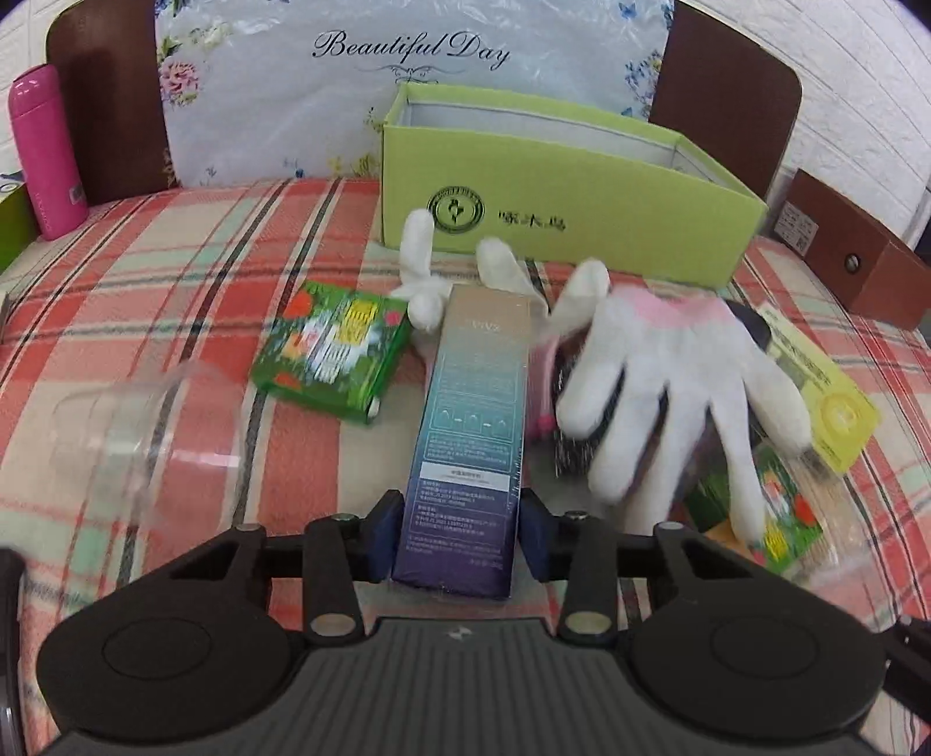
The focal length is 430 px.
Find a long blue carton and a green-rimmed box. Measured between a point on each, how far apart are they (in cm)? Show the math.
Long blue carton: at (464, 487), depth ~ 13.8 cm
Green-rimmed box: at (570, 182), depth ~ 24.2 cm
Difference across the image ~ 17.6 cm
Depth difference = 24.2 - 13.8 = 10.4 cm
Straight-line distance = sqrt(difference across the image**2 + depth difference**2) = sqrt(17.6**2 + 10.4**2) = 20.4 cm
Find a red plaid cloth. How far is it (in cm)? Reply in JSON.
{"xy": [169, 279], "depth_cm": 23.8}
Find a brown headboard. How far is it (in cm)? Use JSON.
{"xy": [725, 93], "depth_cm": 31.7}
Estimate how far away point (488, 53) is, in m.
0.297
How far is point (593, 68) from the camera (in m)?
0.310
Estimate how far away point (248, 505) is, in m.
0.158
